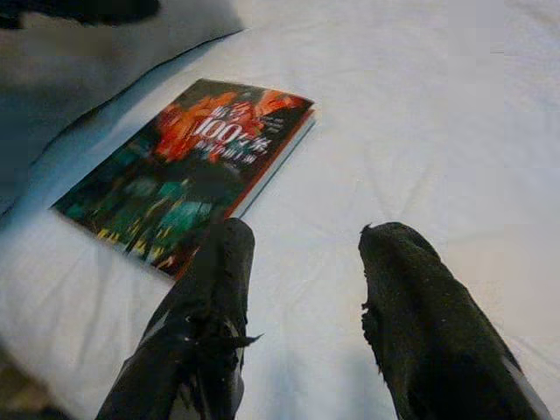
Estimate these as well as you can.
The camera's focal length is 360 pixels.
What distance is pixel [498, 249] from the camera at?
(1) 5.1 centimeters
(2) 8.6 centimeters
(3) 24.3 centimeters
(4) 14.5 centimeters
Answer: 3
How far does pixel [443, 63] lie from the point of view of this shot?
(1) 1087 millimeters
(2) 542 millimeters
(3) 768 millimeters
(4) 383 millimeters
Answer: 4
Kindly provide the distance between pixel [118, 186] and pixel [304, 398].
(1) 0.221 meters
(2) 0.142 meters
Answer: 1
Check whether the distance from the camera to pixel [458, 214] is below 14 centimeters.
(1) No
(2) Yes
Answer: 1
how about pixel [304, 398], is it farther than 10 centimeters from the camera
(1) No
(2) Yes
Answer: 2
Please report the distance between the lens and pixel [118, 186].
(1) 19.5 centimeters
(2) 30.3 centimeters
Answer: 2
